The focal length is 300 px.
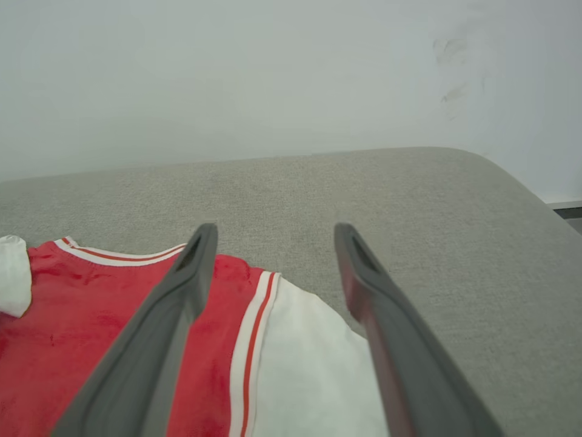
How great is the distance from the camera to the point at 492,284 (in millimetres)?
256

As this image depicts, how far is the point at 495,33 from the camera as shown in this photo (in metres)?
0.518

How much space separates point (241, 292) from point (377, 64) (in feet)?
1.601

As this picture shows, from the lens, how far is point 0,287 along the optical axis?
24.1cm

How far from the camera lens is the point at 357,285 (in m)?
0.087

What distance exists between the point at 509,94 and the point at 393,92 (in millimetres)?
237

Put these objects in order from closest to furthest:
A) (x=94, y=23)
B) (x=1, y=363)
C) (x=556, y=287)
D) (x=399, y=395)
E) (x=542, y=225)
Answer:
(x=399, y=395)
(x=1, y=363)
(x=556, y=287)
(x=542, y=225)
(x=94, y=23)

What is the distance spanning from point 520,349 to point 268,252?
8.07 inches

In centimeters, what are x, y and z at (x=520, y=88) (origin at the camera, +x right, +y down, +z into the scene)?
(44.6, -25.3, 58.4)

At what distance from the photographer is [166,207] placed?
338mm

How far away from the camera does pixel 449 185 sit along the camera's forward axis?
1.217 ft

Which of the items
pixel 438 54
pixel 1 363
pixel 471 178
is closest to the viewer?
pixel 1 363

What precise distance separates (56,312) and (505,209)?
45.1 cm

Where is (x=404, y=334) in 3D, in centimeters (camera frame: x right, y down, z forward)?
(2.7, 2.7, 7.2)

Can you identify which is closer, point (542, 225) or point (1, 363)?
point (1, 363)

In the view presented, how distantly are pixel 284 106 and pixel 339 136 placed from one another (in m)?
0.132

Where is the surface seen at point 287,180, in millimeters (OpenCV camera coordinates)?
(-5, -50, 384)

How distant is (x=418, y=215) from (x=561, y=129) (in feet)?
1.913

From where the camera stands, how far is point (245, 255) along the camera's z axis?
0.278 metres

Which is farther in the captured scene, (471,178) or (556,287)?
(471,178)

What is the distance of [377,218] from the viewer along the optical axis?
12.57 inches

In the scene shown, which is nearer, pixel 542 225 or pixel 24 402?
pixel 24 402

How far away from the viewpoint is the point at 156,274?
0.253m
